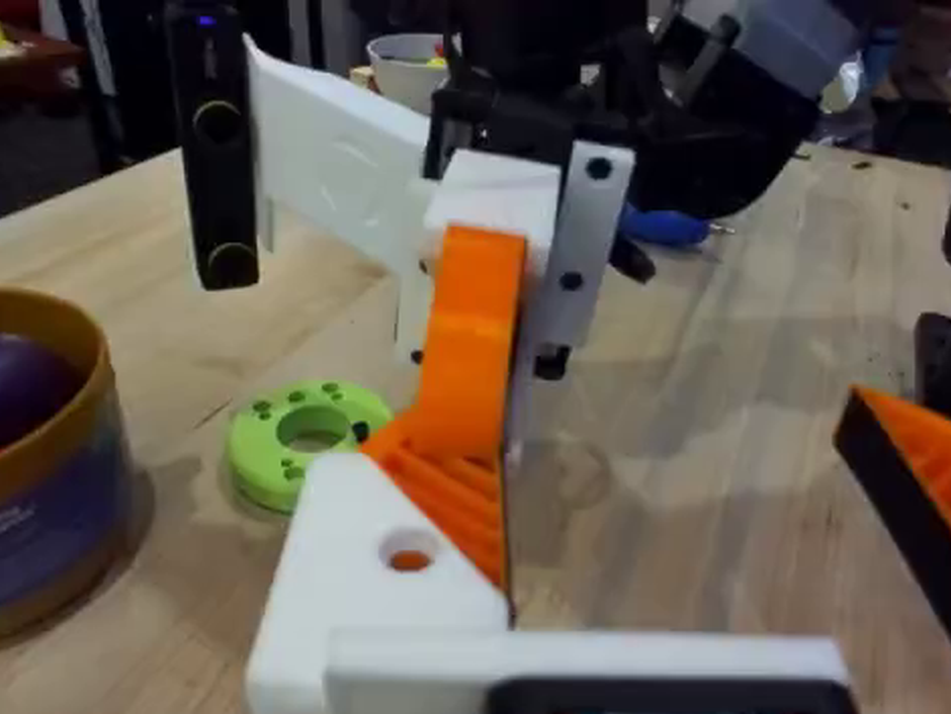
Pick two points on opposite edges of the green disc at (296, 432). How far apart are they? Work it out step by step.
Real size ≈ 8.3 cm
Edge pixels: (237, 488), (348, 384)
Size in the image = √((348 − 237)² + (488 − 384)²) = 152 px
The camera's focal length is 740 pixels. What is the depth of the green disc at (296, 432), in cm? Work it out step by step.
Distance from the camera = focal length × real size / size in the image = 740 × 8.3 / 152 = 40.4 cm
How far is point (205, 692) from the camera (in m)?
0.292
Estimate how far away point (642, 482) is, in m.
0.402
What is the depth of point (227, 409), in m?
0.429
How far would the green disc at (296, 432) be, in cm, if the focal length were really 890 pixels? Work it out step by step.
Distance from the camera = focal length × real size / size in the image = 890 × 8.3 / 152 = 48.6 cm
